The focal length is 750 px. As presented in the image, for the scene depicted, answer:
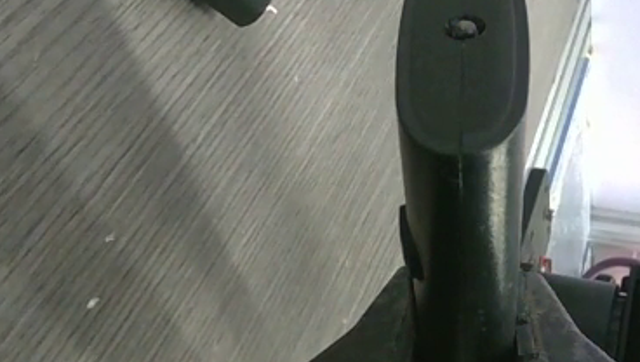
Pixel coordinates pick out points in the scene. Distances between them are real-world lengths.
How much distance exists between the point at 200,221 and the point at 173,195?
12 millimetres

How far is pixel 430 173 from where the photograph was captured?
0.08 m

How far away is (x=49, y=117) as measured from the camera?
130mm

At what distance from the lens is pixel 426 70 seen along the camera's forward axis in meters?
0.08

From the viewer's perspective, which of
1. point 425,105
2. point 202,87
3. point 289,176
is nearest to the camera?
point 425,105

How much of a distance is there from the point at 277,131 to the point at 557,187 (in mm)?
396

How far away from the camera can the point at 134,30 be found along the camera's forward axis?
144 mm

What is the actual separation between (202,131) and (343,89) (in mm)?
65

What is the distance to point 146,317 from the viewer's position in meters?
0.16

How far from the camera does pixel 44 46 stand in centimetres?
12.8

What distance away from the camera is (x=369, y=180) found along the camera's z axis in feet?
0.80

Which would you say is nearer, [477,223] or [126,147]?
[477,223]

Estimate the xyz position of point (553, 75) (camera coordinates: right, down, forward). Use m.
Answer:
(0.164, -0.074, 0.508)

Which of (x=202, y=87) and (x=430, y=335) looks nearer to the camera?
(x=430, y=335)

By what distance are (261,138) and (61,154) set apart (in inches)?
2.38

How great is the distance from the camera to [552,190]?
0.53 meters

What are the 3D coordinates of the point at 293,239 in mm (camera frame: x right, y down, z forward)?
(-6, 15, 205)

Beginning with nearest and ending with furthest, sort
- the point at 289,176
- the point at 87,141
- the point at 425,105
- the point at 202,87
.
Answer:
the point at 425,105 → the point at 87,141 → the point at 202,87 → the point at 289,176

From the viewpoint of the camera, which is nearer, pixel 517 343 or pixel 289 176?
pixel 517 343

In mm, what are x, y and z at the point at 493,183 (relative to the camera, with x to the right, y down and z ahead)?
(18, 0, 78)

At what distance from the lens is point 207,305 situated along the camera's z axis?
0.574 feet

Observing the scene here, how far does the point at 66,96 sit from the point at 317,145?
0.291 feet

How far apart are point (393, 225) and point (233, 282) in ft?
0.32
